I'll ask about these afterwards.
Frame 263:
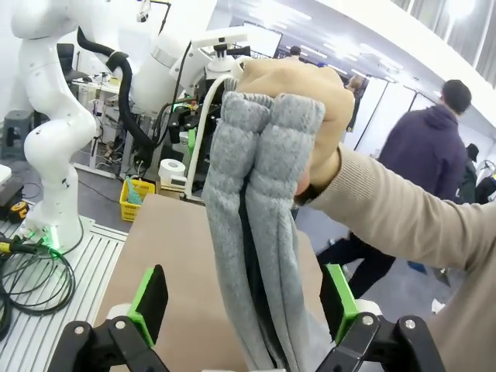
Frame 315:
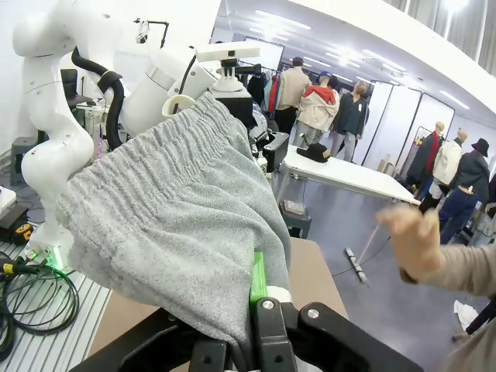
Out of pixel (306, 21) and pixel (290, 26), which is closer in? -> Pixel (306, 21).
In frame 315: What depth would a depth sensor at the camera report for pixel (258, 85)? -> 147 in.
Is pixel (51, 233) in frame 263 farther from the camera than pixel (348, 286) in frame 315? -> No.
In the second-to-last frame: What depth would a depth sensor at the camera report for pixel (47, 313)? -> 21 in.
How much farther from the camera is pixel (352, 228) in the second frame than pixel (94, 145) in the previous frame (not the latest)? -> 40 in.
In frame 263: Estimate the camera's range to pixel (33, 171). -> 79 in.
